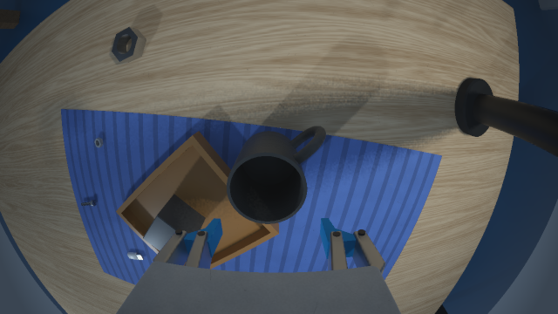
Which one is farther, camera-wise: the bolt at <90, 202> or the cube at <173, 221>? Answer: The bolt lies farther out.
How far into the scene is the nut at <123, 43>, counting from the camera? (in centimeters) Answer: It's roughly 19.6 centimeters from the lens.
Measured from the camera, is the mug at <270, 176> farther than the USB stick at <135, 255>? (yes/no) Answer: No
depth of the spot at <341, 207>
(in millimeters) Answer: Its depth is about 282 millimeters.
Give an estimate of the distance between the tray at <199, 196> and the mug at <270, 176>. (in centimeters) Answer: Around 10.0 centimeters, point to point.
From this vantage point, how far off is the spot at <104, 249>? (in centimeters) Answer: Approximately 31.6 centimeters.
